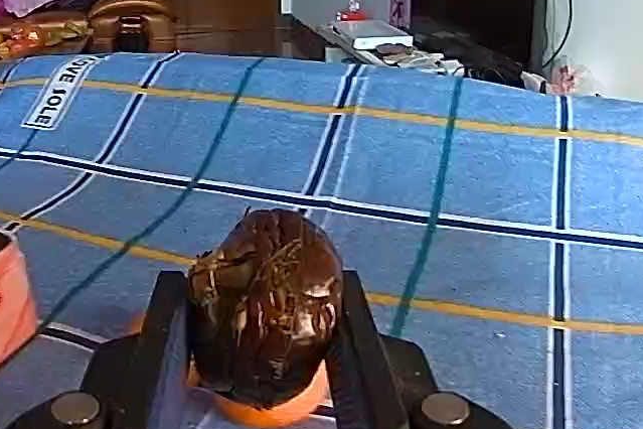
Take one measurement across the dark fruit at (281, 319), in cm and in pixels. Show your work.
Real size: about 2.6 cm
Opposite edges: (188, 319), (338, 319)
Size in the image = 338 - 188 = 150 px
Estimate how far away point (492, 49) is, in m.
1.696
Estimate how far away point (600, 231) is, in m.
0.322
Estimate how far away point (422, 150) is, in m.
0.389
